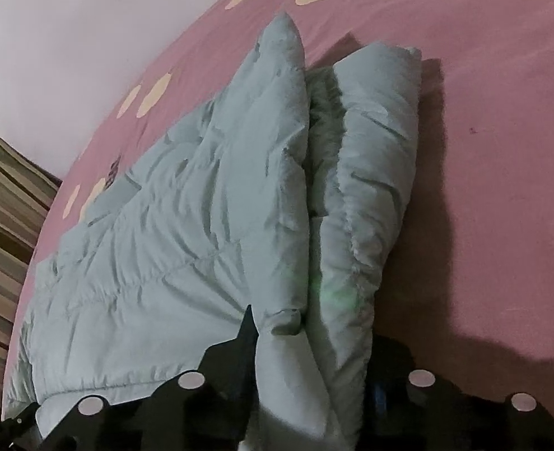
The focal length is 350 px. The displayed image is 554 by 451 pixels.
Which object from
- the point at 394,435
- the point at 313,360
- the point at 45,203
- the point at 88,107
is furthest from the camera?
the point at 45,203

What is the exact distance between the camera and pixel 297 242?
0.320 feet

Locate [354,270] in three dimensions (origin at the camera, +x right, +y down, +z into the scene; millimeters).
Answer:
(21, 12, 92)

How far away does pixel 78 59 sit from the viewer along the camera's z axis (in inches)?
26.85

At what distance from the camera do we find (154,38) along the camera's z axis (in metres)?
0.649

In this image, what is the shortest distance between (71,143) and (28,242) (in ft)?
1.351

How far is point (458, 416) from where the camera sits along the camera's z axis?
5.7 cm

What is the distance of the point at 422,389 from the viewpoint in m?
0.065

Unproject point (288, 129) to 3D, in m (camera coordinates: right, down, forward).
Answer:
(0.004, -0.034, 0.120)

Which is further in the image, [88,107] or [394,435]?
[88,107]

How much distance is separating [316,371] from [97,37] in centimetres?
85.0

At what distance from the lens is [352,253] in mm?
94

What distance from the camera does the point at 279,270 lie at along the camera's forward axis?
0.094 meters

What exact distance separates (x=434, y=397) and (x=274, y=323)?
0.044m

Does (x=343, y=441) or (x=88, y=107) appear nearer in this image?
(x=343, y=441)

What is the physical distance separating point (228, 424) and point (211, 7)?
2.358 ft

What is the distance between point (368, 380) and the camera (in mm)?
75

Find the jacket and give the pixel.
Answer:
(190,218)
